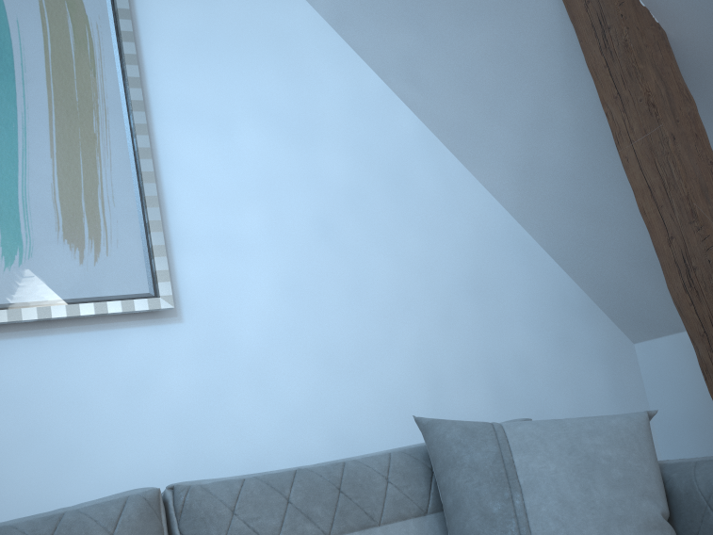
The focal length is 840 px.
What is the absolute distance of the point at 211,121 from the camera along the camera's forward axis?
253 centimetres

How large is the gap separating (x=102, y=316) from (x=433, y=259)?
3.65 feet

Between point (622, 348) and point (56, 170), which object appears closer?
point (56, 170)

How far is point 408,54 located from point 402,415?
1160 millimetres

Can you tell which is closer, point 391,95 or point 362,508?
point 362,508

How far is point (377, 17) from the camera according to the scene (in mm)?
2706

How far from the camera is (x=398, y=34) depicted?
107 inches

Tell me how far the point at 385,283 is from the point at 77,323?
0.97m

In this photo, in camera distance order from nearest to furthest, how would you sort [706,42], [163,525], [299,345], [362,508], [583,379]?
[163,525] → [362,508] → [706,42] → [299,345] → [583,379]

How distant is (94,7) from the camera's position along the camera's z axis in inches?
95.1

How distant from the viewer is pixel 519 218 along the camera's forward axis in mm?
2991

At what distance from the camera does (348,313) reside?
258cm

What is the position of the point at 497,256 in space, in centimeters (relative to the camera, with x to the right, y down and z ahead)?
(49, -4, 292)

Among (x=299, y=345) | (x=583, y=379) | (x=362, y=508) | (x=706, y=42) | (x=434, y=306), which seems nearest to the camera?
(x=362, y=508)

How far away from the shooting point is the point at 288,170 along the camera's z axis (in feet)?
8.58

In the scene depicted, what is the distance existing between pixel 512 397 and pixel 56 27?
5.95 ft

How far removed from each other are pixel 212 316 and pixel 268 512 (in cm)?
85

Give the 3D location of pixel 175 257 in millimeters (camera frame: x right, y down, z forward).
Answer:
(-515, -28, 2360)

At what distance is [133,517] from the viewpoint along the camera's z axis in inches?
59.7

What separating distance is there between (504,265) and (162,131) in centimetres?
125

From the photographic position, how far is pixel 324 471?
1.75m

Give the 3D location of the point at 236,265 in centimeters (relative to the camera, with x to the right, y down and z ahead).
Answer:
(-35, -1, 244)
